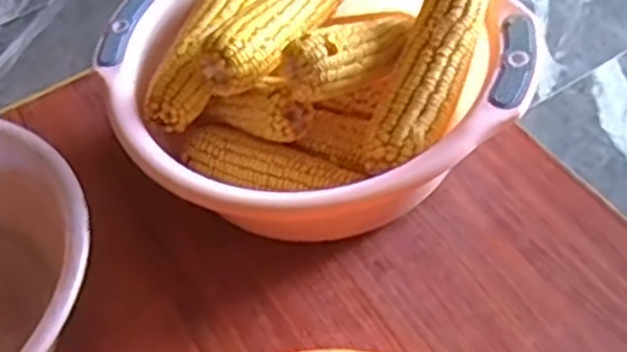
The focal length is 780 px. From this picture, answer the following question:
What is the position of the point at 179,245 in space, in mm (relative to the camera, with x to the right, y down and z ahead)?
(-101, 53, 583)

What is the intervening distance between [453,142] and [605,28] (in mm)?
1089

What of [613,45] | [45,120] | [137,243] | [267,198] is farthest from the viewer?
[613,45]

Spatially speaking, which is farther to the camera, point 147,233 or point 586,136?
point 586,136

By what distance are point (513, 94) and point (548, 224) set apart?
0.357 feet

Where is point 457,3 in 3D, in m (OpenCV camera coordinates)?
(0.097, -0.118, 0.540)

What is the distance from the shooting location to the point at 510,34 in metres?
0.55

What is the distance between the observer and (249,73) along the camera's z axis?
0.54 metres

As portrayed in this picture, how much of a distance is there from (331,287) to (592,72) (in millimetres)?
945

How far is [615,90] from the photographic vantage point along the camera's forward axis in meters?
1.33

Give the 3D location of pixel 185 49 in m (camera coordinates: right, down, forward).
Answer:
(-0.094, -0.093, 0.570)

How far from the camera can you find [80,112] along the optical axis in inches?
26.51

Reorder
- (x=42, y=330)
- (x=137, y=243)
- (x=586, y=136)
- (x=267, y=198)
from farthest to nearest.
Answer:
1. (x=586, y=136)
2. (x=137, y=243)
3. (x=267, y=198)
4. (x=42, y=330)

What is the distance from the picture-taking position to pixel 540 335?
0.52 meters

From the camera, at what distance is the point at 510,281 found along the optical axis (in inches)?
21.44

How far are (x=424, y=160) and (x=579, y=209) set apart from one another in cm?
14.3

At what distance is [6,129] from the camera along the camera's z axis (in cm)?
55.8

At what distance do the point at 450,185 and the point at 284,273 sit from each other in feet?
0.47

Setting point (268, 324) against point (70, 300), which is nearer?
point (70, 300)

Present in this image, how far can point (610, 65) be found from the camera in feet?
4.38

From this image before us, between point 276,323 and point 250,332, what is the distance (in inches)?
0.72

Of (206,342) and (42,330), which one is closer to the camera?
(42,330)

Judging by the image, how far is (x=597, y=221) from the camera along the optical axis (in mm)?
562
